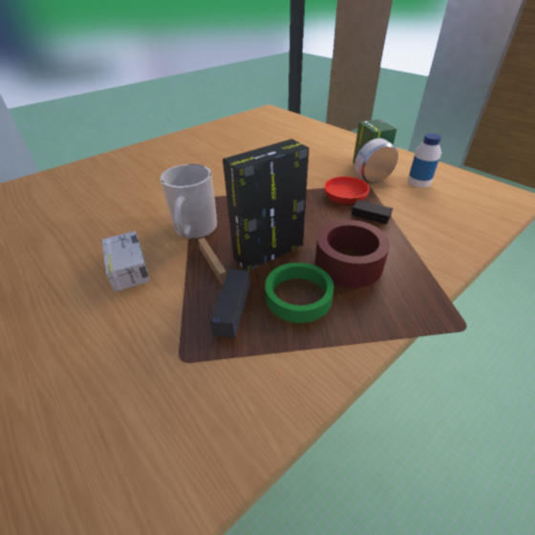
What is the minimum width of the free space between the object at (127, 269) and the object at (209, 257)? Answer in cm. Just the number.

8.9

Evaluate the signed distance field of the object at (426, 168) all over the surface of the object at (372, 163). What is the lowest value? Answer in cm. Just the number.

3.0

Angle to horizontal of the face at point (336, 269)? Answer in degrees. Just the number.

90

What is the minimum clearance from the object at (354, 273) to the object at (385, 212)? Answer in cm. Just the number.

8.2

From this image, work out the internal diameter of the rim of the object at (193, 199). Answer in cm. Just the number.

7.4

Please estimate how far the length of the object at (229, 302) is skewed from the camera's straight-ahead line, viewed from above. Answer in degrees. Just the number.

10

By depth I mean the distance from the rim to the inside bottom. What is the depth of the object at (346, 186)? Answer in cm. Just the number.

1.5

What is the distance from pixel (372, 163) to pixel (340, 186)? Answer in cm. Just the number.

7.5

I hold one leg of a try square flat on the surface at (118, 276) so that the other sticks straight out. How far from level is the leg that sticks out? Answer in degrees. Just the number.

0

